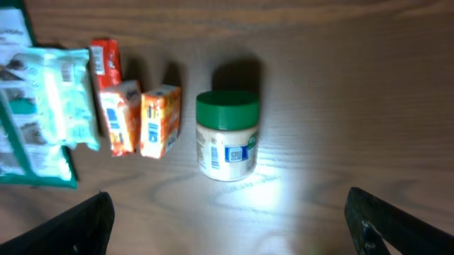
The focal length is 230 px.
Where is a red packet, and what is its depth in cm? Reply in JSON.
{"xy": [104, 46], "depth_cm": 27.2}
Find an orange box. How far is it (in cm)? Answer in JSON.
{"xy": [161, 100], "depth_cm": 23.6}
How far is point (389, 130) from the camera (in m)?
0.252
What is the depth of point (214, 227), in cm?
35.5
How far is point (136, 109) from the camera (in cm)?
26.6
